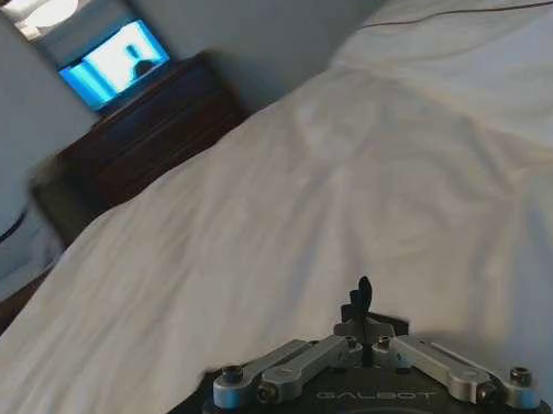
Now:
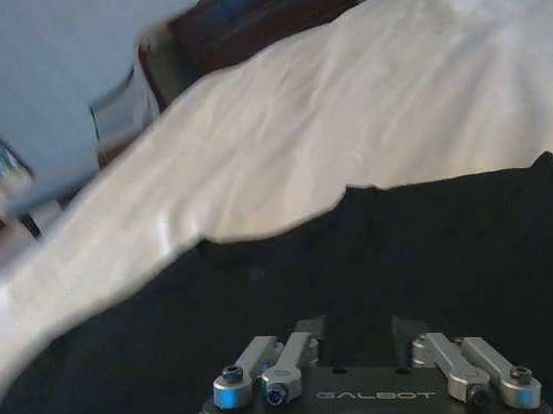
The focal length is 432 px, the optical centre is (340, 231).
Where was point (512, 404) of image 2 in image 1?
on the gripper
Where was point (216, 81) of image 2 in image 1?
[107, 223]
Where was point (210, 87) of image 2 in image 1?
[101, 230]
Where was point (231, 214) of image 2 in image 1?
[105, 410]
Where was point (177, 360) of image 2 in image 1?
out of view
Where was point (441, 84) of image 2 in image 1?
[289, 234]
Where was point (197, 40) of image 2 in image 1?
[92, 168]
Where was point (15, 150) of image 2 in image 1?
out of view
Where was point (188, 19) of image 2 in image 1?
[80, 151]
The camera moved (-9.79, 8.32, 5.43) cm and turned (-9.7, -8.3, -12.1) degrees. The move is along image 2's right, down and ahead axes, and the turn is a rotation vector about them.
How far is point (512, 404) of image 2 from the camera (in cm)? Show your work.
In image 1: it moves with the camera, so can't triangulate
Depth ≈ 12.1 cm
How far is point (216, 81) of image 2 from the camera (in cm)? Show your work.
In image 1: (107, 223)
Lens distortion: small
Without the rotation = (107, 223) rotated by (9.7, 8.3, 12.1) degrees = (191, 111)
Parallax in y = 111 − 81 = 30 px
Pixels from centre = 111 − 231 = -120 px
Depth = (focal length × move down − pixels from centre × move ahead) ÷ parallax = (432 × 8.32 − (-120) × 5.43) ÷ 30 = (3594.24 − (-651.6)) ÷ 30 = 4245.84 ÷ 30 = 141.5 cm
